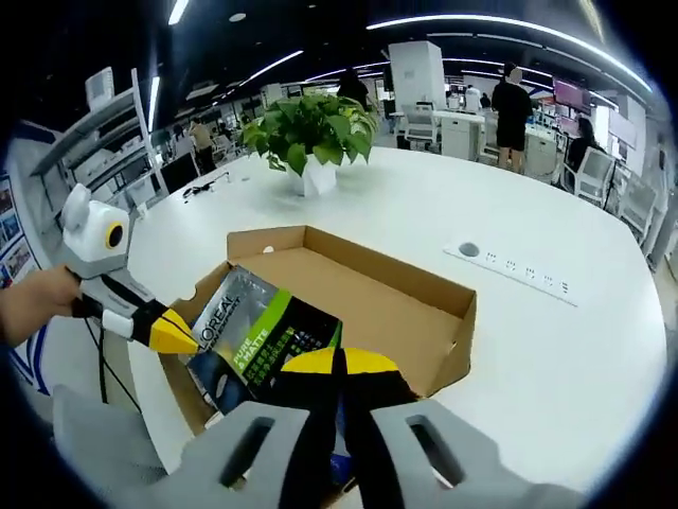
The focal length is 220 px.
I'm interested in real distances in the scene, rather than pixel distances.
> Checking: how far is point (399, 143) from point (153, 209)?
133.8 in.
> Relative to point (207, 357), how far back does point (399, 143) sit?
120.5 in.
> What's the distance to point (313, 167) from the camera position?
22.6 in.
> Is point (153, 209) at less than 20 in from the camera?
No.
> depth of point (268, 347)
5.8 in.
> How far is point (429, 318) from me, looking through this camera?
9.4 in.
> Please report the distance between the lens and point (244, 242).
12.1 in.
